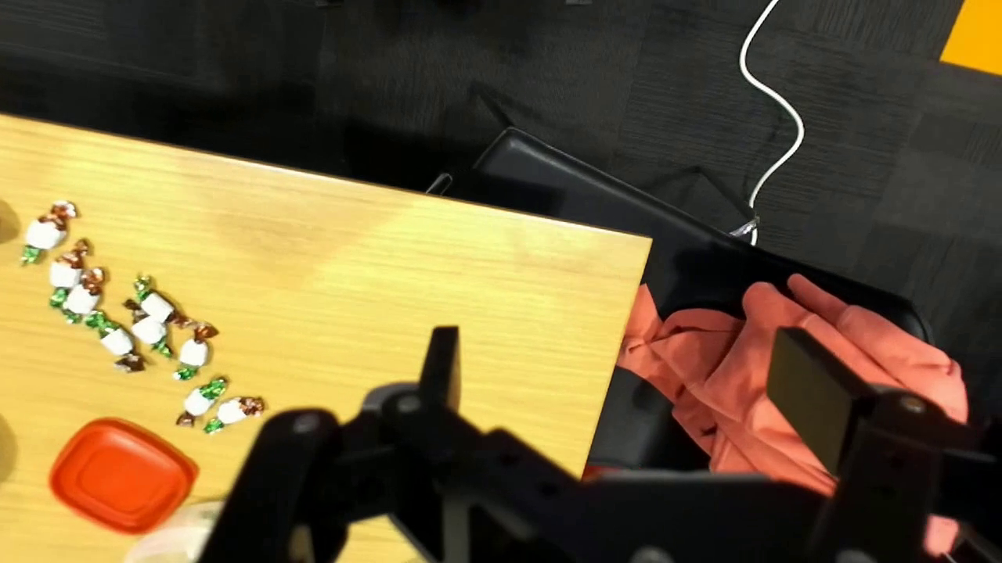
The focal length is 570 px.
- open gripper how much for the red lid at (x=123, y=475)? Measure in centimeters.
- 11.3 cm
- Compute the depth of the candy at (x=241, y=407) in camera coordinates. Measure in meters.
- 0.530 m
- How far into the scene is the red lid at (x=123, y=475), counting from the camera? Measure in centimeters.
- 54.5 cm
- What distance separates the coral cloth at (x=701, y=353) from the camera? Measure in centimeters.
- 73.4 cm
